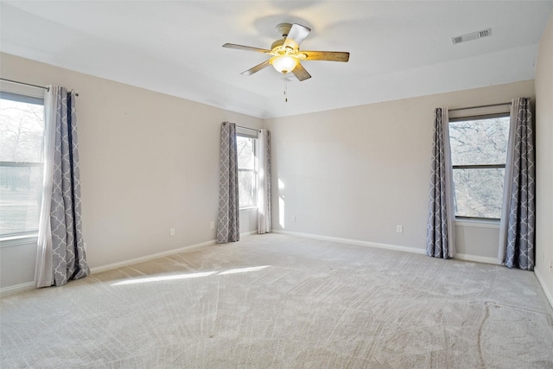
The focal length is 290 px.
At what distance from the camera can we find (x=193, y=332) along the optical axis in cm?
228

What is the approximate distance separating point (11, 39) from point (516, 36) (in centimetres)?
530

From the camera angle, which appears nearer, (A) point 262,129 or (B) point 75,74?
(B) point 75,74

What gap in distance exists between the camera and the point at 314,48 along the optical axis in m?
3.56

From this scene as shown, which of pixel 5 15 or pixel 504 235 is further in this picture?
pixel 504 235

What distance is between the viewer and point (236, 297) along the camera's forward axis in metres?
2.92

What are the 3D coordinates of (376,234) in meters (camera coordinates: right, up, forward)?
(1.72, -0.86, 5.03)

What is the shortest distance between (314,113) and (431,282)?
3.59 metres

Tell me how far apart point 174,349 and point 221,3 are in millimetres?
2863

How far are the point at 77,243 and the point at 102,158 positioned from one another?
1076 millimetres

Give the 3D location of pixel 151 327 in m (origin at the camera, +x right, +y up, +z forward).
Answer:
(-1.00, -1.15, 2.34)

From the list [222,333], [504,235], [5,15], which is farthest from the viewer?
[504,235]

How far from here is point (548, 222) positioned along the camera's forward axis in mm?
2928

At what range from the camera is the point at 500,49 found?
3570mm

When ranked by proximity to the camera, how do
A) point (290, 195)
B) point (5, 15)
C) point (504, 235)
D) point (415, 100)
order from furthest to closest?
point (290, 195) > point (415, 100) > point (504, 235) > point (5, 15)

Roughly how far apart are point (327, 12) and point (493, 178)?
336 centimetres

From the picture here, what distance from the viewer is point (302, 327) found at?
7.66 feet

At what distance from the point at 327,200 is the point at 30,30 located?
4.70 meters

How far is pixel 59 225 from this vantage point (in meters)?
3.22

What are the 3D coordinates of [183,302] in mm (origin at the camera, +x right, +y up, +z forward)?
(-892, -1137, 2805)

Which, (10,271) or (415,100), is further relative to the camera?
(415,100)

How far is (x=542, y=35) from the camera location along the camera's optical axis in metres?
3.16

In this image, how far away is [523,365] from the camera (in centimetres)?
187
